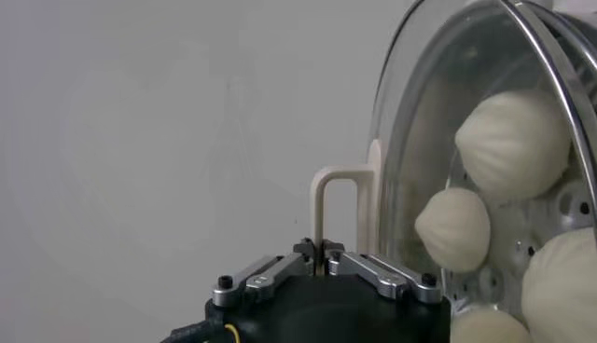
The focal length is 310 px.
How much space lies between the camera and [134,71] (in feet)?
1.767

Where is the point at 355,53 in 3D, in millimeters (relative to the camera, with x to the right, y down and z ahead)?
(93, -206, 522)

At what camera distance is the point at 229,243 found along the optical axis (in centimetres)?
54.7

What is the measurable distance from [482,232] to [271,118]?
373mm

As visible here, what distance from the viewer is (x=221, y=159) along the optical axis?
0.537 m

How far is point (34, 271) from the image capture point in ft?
1.853

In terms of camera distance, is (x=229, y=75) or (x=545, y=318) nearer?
(x=545, y=318)

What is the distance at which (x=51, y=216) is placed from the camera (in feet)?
1.830

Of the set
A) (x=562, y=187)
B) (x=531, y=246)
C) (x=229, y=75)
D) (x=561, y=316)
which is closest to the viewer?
(x=561, y=316)

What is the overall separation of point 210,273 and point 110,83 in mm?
383

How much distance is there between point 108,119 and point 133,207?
0.163 metres

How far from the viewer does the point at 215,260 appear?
54.9 cm

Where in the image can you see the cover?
[420, 140]

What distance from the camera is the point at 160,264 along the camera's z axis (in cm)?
55.4

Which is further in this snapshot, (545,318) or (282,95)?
(282,95)

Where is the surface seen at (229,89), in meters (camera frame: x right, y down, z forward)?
(-0.125, -0.146, 0.529)

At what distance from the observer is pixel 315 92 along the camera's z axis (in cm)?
52.7

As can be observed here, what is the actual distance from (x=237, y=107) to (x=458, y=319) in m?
0.439
